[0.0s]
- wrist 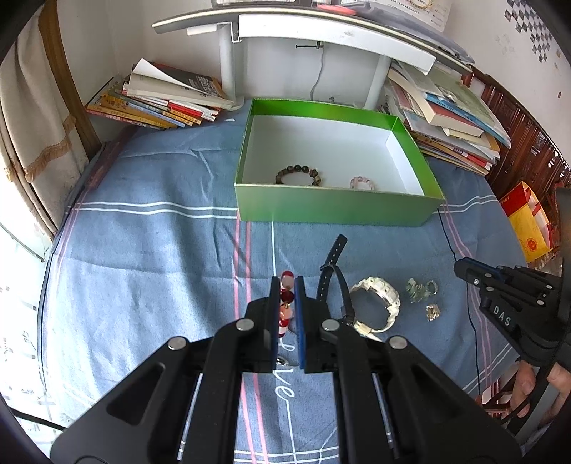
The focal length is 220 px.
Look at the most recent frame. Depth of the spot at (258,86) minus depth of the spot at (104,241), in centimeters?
22.8
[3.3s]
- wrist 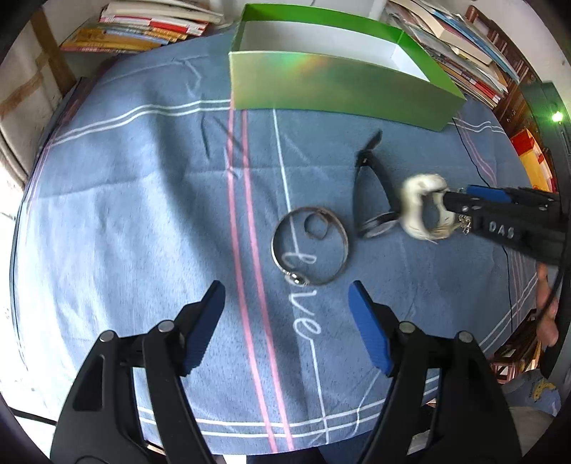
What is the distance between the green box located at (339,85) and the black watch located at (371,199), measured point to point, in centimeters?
11.7
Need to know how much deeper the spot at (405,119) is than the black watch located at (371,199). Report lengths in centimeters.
3.1
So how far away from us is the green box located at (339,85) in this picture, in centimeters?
17.9
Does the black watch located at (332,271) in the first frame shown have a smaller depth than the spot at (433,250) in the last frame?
Nope.
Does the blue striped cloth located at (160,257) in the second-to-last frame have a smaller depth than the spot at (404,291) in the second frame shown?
Nope.
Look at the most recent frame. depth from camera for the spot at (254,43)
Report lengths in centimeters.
25.2
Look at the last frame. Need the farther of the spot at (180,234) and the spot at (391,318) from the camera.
spot at (180,234)
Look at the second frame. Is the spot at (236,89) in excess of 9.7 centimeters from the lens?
Yep.
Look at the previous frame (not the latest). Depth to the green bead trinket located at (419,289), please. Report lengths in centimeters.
25.2
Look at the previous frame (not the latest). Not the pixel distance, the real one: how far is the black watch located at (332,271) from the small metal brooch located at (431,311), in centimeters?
15.6
